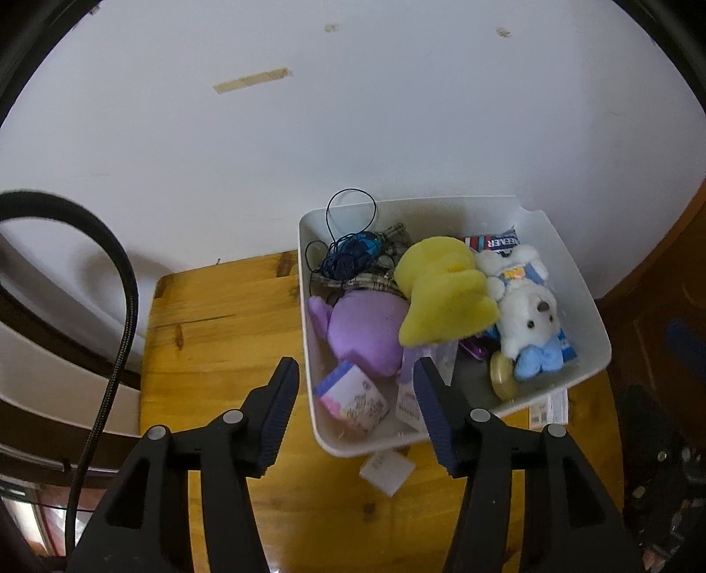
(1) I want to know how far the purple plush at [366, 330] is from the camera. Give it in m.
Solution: about 0.23 meters
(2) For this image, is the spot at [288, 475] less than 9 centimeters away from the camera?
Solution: nope
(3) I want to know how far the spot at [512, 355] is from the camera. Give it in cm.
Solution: about 22 centimeters
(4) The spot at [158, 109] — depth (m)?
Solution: about 0.16 meters
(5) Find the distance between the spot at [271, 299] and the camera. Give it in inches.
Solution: about 12 inches
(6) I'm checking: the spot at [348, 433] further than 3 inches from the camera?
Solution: yep
